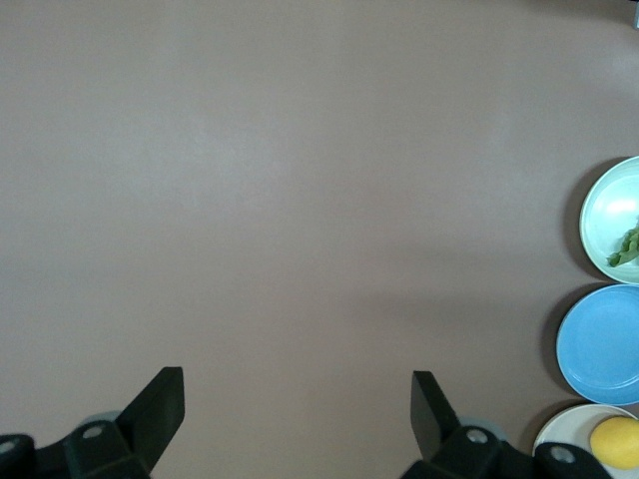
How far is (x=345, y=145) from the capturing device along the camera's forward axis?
1.963ft

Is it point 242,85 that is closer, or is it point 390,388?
point 242,85

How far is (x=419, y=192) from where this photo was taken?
1.986 ft

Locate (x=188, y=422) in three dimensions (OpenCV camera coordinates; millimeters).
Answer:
(-228, 303, 652)

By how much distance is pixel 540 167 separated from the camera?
59.9cm

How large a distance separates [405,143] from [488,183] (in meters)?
0.144

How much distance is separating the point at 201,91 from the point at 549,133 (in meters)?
0.541

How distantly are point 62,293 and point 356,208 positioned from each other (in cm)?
50.1

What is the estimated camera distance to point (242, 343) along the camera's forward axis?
635mm

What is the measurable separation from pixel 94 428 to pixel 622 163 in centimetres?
70.9

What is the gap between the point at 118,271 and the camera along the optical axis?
624mm

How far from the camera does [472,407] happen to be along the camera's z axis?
25.32 inches

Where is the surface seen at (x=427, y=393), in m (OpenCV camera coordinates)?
(0.035, 0.051, 0.130)

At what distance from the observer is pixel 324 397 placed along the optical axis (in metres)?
0.644

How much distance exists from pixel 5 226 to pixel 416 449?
0.770 m

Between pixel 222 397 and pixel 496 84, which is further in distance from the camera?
pixel 222 397

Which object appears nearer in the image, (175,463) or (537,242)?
(537,242)

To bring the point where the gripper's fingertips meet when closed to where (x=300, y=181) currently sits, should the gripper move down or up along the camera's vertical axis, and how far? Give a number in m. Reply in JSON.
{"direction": "up", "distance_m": 0.160}

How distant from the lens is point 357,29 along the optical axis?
57.9 cm

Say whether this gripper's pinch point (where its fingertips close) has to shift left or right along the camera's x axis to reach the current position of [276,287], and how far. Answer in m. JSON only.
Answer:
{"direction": "left", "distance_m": 0.065}

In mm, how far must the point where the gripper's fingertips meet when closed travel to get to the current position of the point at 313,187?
467

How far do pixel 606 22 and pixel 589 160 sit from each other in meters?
0.202

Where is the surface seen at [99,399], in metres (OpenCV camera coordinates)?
(-0.378, 0.264, 0.649)

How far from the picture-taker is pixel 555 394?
639 millimetres

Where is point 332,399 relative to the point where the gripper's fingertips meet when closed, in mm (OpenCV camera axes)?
(28, 198, 480)
